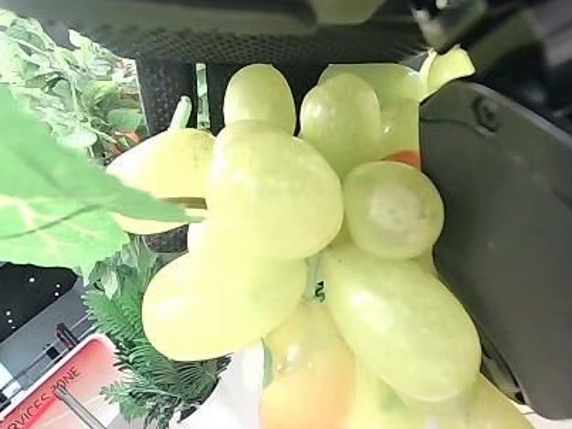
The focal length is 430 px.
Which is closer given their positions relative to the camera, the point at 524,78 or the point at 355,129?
the point at 524,78

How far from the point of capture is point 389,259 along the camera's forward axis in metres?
0.079

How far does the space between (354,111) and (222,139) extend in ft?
0.094

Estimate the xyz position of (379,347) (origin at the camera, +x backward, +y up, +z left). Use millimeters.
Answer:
(-78, -23, -16)

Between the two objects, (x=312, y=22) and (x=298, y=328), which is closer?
(x=312, y=22)

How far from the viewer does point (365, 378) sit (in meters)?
0.090

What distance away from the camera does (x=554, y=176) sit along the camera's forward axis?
58 millimetres

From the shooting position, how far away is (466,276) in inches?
3.03

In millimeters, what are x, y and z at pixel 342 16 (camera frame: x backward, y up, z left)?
(-62, 29, -8)

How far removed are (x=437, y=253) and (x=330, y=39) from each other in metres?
0.044

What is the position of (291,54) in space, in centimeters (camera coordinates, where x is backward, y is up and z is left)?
(-8.8, 3.3, -0.1)

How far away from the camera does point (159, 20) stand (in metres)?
0.063

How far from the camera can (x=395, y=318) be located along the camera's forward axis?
0.076 metres

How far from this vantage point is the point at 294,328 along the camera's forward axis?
88mm

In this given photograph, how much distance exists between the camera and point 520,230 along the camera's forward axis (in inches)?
2.55

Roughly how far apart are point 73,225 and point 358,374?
0.067m

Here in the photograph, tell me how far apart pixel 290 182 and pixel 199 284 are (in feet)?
0.089

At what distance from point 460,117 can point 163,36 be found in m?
0.053

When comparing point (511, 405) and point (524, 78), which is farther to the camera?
point (511, 405)

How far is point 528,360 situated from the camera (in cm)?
7.7
